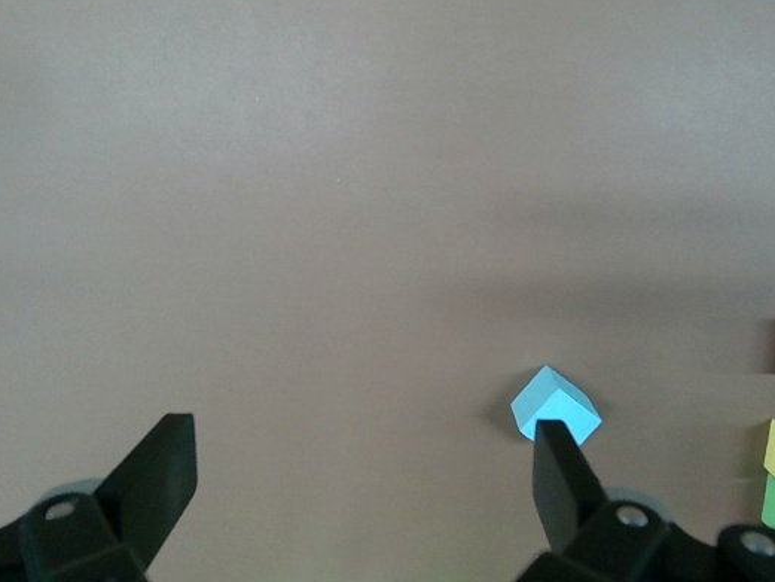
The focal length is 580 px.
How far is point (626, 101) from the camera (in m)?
0.589
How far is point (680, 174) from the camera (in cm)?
59.9
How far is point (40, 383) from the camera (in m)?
0.654
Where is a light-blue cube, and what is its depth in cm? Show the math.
Position in the image: (551, 396)
Opposite edges: (525, 389), (583, 439)
Apparent size = sqrt((583 - 525)**2 + (439 - 389)**2) = 77 px
True size ~ 7.6 cm
Distance = focal length * true size / apparent size = 580 * 7.6 / 77 = 57.2 cm
